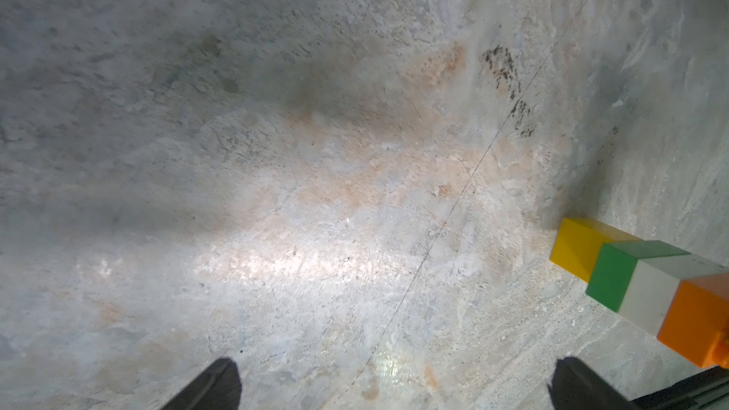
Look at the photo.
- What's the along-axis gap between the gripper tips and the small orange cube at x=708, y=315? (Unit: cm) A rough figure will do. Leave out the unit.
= 4
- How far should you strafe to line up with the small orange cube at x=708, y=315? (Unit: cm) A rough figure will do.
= right 14
